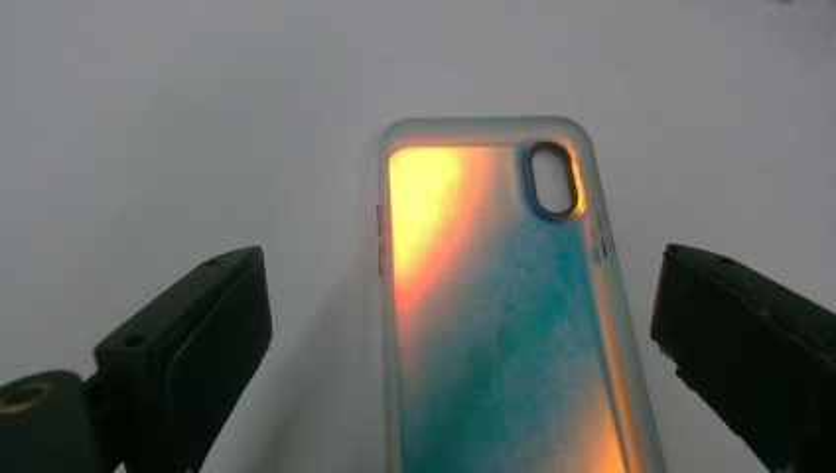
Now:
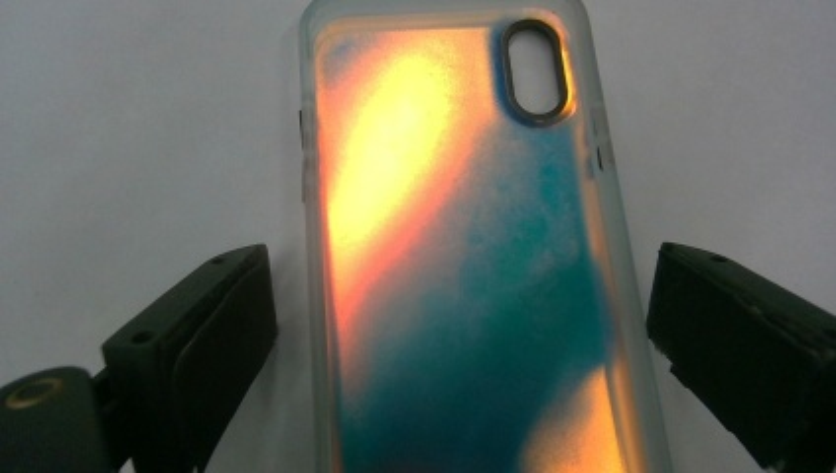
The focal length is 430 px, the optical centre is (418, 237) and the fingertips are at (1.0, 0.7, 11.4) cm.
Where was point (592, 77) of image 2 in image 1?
[596, 187]
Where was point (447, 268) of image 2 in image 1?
[487, 331]
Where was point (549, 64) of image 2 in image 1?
[563, 175]
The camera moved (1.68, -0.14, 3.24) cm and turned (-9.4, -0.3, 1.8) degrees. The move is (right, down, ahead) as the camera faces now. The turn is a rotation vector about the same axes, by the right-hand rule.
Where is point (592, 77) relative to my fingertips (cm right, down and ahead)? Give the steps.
Same point in image 1: (596, 187)
Lens distortion: small
With the camera's turn undone = (596, 187) rotated by (9.4, 0.3, -1.8) degrees = (602, 107)
Shift in y = 107 - 77 = 30 px
Pixels from centre = 107 - 237 = -130 px
Depth = (focal length * move down - pixels from centre * move ahead) / shift = (430 * (-0.14) - (-130) * 3.24) / 30 = (-60.2 - (-421.2)) / 30 = 361 / 30 = 12.0 cm
Right of the camera = (x - centre x) * depth / focal length = (592 - 418) * 12.0 / 430 = 4.9 cm
Down from the camera = (y - centre y) * depth / focal length = (77 - 237) * 12.0 / 430 = -4.5 cm
Offset = (right, down, depth) - fingertips = (4.9, -4.5, 12.0) - (1.0, 0.7, 11.4) = (3.9, -5.2, 0.6) cm
Would the fingertips close on that exact spot? no
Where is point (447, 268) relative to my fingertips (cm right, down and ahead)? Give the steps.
Same point in image 1: (487, 331)
Lens distortion: small
With the camera's turn undone = (487, 331) rotated by (9.4, 0.3, -1.8) degrees = (490, 257)
Shift in x = 490 - 447 = 43 px
Pixels from centre = 490 - 418 = 72 px
Depth = (focal length * move right - pixels from centre * move ahead) / shift = (430 * 1.68 - 72 * 3.24) / 43 = (722.4 - 233.28) / 43 = 489.12 / 43 = 11.4 cm
Right of the camera = (x - centre x) * depth / focal length = (447 - 418) * 11.4 / 430 = 0.8 cm
Down from the camera = (y - centre y) * depth / focal length = (268 - 237) * 11.4 / 430 = 0.8 cm
Offset = (right, down, depth) - fingertips = (0.8, 0.8, 11.4) - (1.0, 0.7, 11.4) = (-0.2, 0.1, 0.0) cm
Would the fingertips close on that exact spot? yes
